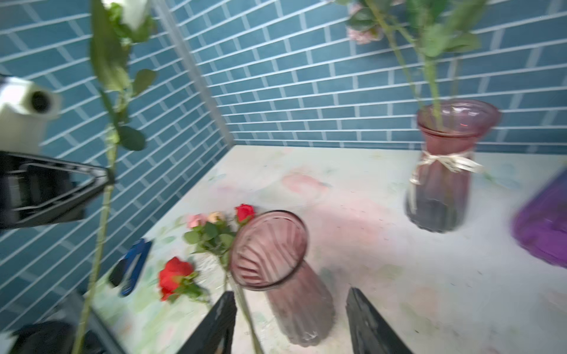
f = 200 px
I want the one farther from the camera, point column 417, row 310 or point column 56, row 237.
Point column 56, row 237.

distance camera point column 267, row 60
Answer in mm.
653 mm.

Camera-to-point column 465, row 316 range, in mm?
302 mm.

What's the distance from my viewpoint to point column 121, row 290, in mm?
523 mm.

